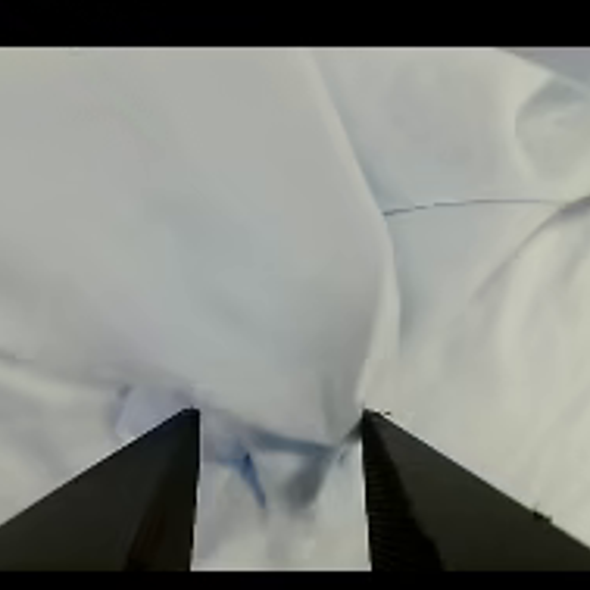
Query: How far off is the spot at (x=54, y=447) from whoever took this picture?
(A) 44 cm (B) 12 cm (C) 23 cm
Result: C
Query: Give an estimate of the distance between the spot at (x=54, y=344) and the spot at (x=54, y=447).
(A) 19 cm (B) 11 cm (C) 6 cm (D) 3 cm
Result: D
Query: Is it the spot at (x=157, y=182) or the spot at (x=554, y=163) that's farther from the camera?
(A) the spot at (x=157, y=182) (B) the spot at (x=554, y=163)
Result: B
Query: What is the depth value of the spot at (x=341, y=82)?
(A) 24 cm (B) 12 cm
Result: A
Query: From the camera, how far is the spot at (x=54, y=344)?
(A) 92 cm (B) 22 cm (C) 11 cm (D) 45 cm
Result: B
